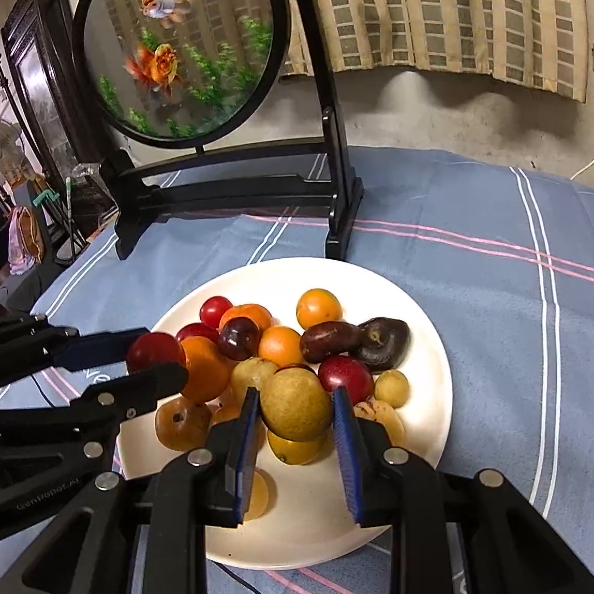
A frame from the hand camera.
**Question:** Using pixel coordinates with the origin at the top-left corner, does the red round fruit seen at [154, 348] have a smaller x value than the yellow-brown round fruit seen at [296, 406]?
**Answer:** yes

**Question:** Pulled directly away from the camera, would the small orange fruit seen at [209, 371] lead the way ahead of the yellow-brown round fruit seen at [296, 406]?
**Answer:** yes

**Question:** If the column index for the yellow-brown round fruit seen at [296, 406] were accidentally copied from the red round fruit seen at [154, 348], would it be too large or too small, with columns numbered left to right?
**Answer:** too small

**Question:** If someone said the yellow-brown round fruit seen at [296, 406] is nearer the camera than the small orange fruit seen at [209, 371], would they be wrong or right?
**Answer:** right

